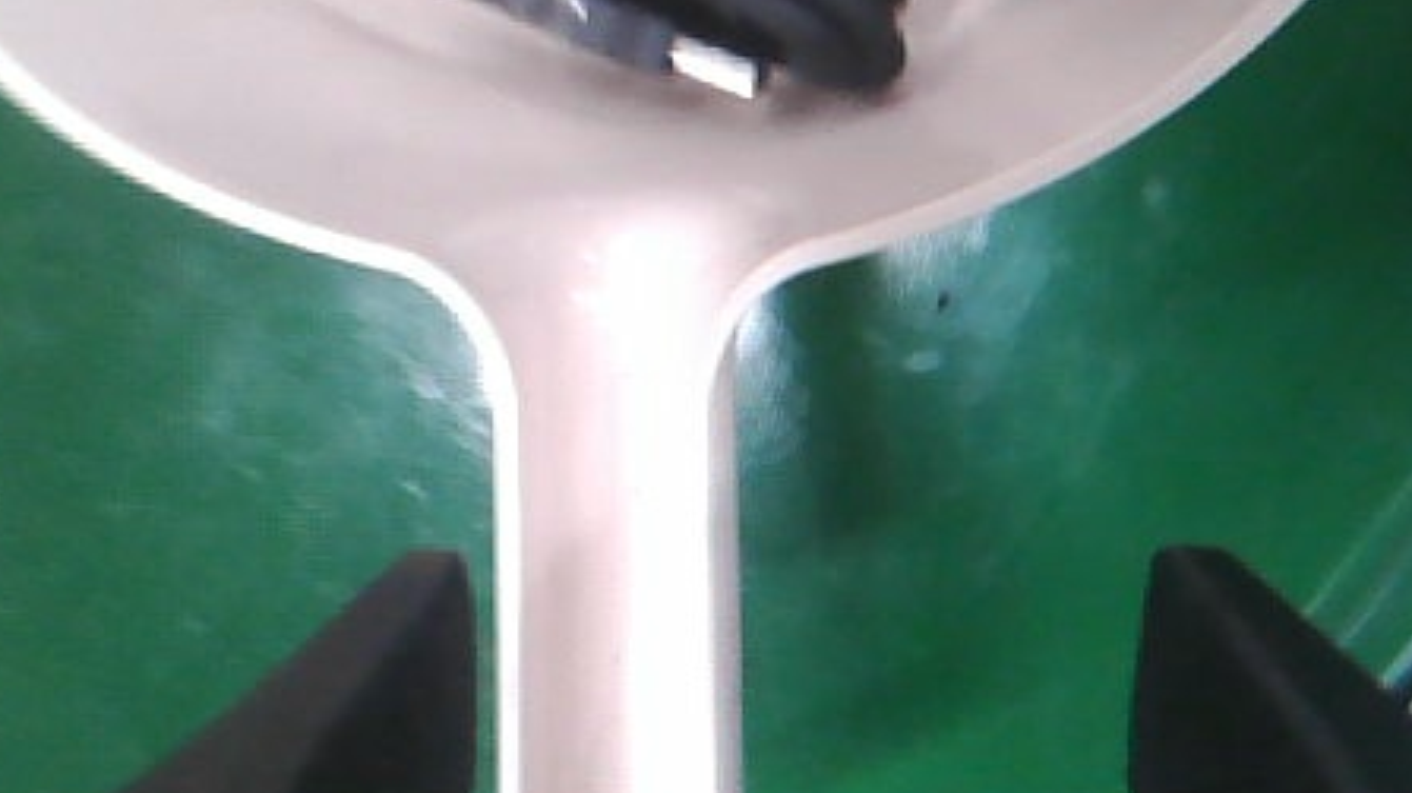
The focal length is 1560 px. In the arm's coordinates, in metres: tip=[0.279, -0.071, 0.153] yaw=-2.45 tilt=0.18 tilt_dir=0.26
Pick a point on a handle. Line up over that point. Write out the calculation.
Handle: at (620, 731)
Where the gripper would land: (946, 203)
Offset right in the picture ≈ -0.035 m
Offset up in the picture ≈ -0.054 m
Picture right, in the arm's axes = (cos(yaw), sin(yaw)) = (cos(-2.45), sin(-2.45)) = (-0.770, -0.638)
Picture up, in the arm's axes = (-sin(yaw), cos(yaw)) = (0.638, -0.770)
Move = offset right × picture right + offset up × picture up = -0.035 × (-0.770, -0.638) + (-0.054) × (0.638, -0.770) = (-0.008, 0.064) m
Target = tip + move = (0.279, -0.071) + (-0.008, 0.064) = (0.271, -0.007) m
Distance to move = √((-0.008)² + 0.064²) = 0.064 m
Lined up before moving (within 0.02 m)? 0.064 ≥ 0.02, so no
